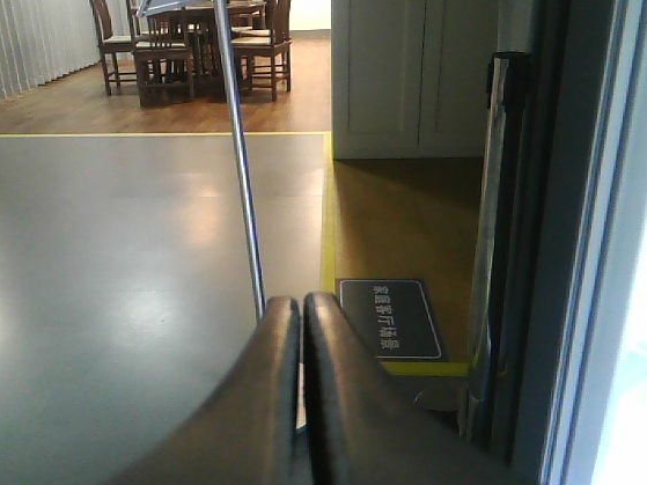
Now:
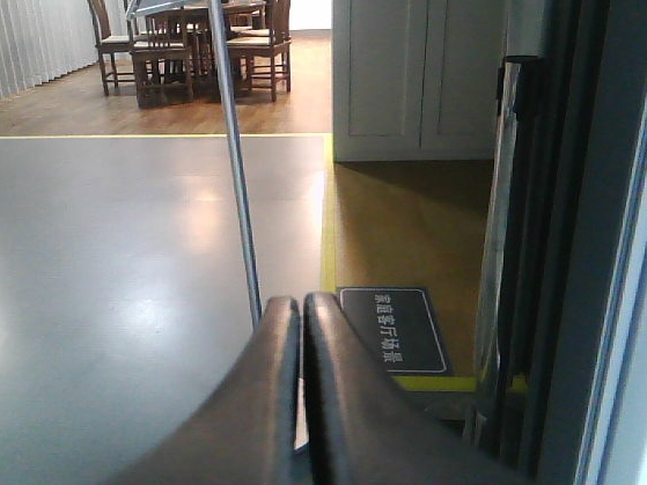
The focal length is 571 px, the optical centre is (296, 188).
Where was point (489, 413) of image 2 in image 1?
[481, 395]
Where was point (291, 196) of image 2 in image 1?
[291, 192]
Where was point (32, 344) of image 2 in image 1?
[40, 333]
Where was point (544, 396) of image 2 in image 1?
[523, 357]
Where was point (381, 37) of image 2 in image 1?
[379, 37]
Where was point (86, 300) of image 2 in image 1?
[91, 292]
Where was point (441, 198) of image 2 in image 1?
[438, 194]
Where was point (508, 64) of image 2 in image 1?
[497, 59]
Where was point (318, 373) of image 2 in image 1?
on the gripper
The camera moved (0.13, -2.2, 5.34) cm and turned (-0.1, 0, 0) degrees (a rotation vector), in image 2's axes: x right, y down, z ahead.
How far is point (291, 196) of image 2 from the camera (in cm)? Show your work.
Same point in image 1: (291, 192)
Lens distortion: small
Corrected for the turn = (291, 192) rotated by (0.1, 0, 0) degrees = (291, 191)
Shift in y = 191 - 196 = -5 px, too small to triangulate
Estimated depth ≈ 274.8 cm
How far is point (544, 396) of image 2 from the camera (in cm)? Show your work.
Same point in image 1: (523, 357)
Lens distortion: small
Corrected for the turn = (523, 357) rotated by (0.1, 0, 0) degrees = (523, 356)
Shift in y = 356 - 396 = -40 px
Pixels from centre = 356 - 188 = 168 px
Depth = (focal length × move down - pixels from centre × move ahead) / shift = (571 × (-2.2) - 168 × 5.34) / (-40) = (-1256.2 - 897.12) / (-40) = -2153.32 / (-40) = 53.8 cm
